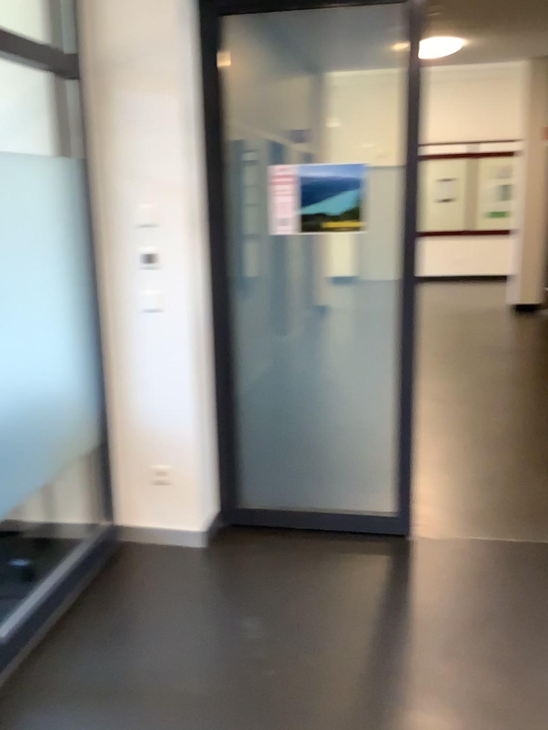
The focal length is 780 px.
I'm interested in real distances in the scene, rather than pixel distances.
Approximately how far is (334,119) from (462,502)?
1.96 m

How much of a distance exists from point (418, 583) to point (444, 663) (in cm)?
58

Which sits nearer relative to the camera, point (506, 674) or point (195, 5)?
point (506, 674)

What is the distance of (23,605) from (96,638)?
0.35 m

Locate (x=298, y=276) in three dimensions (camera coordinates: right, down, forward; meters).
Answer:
(0.11, -0.40, 3.58)

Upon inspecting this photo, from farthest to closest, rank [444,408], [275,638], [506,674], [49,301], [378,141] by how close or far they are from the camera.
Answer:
[444,408], [378,141], [49,301], [275,638], [506,674]

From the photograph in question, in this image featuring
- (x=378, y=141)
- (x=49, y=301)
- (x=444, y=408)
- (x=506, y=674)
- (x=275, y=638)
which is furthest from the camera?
(x=444, y=408)

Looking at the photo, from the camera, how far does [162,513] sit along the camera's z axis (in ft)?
12.1

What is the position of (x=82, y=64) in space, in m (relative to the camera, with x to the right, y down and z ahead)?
(-0.79, -1.24, 3.25)

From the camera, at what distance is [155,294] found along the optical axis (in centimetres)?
348

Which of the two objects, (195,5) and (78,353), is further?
(78,353)

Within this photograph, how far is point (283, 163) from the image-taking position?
3.49 m

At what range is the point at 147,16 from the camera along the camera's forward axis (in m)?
3.19

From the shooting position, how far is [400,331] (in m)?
3.49

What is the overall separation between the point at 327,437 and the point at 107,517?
1.11 m

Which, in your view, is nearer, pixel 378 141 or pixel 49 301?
pixel 49 301

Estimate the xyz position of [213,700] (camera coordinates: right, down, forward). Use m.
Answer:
(-0.19, 1.07, 2.49)

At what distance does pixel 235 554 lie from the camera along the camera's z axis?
355cm

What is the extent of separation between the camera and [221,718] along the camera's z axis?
2404 millimetres

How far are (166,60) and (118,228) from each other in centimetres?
72

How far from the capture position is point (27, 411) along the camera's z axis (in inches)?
110

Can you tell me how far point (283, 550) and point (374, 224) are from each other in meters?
1.52

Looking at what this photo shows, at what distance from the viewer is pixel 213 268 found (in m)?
3.58
